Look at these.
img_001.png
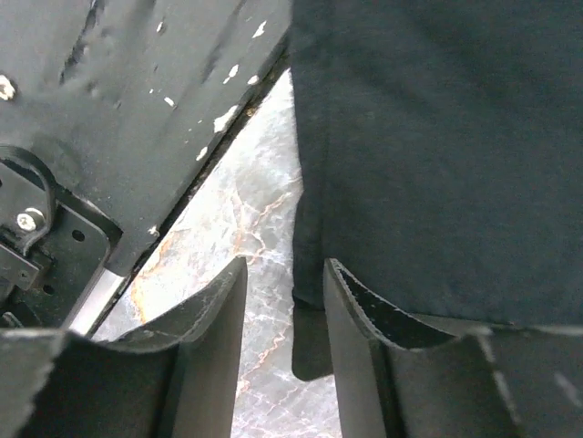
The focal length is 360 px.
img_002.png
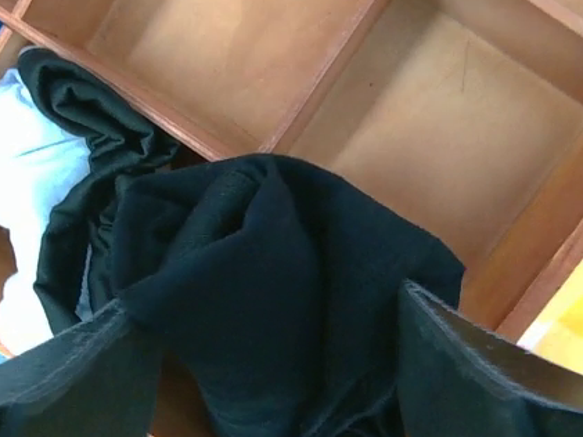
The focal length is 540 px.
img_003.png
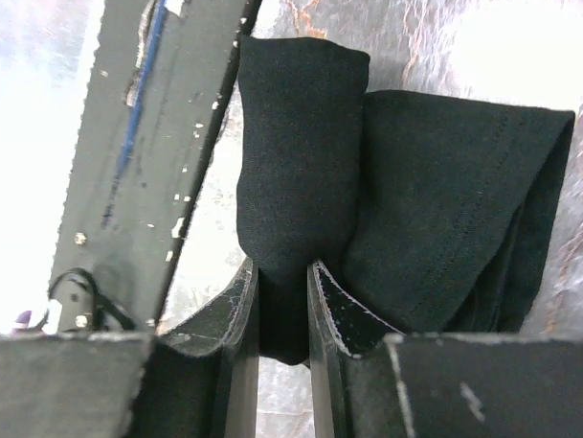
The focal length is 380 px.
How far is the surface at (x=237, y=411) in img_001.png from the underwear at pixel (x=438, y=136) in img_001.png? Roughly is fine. 19 centimeters
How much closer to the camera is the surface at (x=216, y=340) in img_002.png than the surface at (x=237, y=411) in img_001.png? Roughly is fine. 9 centimeters
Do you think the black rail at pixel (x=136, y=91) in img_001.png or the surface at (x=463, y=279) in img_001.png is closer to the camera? the black rail at pixel (x=136, y=91) in img_001.png
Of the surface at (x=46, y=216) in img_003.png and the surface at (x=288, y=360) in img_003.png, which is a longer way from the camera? the surface at (x=46, y=216) in img_003.png
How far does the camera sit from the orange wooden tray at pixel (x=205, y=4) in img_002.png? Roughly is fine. 19 centimeters
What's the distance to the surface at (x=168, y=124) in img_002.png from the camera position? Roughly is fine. 15 centimeters
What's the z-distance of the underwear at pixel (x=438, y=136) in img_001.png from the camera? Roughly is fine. 13 centimeters
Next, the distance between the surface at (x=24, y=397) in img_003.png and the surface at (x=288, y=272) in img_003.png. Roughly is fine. 10 centimeters
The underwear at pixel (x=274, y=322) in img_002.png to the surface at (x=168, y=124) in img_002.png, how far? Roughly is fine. 7 centimeters
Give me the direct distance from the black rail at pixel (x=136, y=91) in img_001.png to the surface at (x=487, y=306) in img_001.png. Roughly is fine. 18 centimeters
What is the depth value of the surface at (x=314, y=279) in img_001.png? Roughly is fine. 17 centimeters
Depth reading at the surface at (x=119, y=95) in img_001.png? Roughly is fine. 14 centimeters
